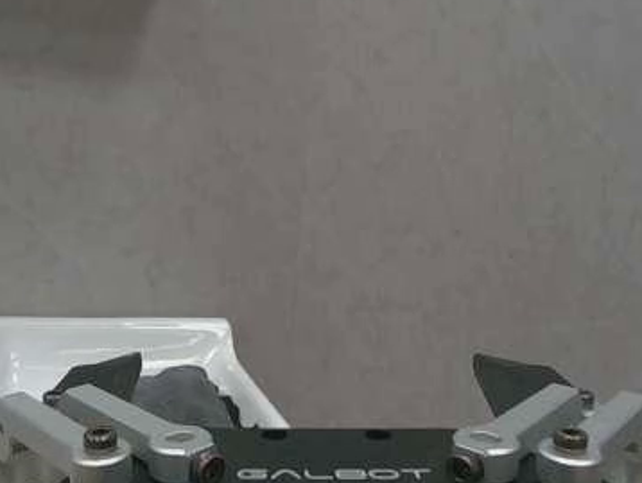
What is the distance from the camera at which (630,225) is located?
3.031 ft

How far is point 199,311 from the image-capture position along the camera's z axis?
736 millimetres

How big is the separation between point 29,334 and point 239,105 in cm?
31.0

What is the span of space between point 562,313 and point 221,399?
0.505 metres

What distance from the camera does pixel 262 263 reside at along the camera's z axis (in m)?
0.754

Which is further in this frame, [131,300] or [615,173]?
[615,173]

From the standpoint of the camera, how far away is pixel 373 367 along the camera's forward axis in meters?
0.819

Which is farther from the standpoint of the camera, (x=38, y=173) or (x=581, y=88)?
(x=581, y=88)

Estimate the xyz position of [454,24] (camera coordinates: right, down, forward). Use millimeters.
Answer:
(152, -250, 799)

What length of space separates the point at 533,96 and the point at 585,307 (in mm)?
279

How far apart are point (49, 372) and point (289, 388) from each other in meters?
0.264

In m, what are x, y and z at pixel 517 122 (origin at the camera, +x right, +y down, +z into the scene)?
(0.234, -0.143, 0.845)

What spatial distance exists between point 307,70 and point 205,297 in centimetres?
26.5

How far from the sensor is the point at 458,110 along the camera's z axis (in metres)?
0.814

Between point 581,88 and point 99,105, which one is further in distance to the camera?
point 581,88

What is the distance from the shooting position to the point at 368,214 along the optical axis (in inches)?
31.15

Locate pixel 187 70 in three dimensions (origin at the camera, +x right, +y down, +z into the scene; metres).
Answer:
(-0.137, -0.174, 0.698)

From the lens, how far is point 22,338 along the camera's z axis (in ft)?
2.133

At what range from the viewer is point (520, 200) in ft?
2.824

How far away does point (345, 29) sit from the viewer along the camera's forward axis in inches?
29.63

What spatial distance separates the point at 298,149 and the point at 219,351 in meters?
0.228
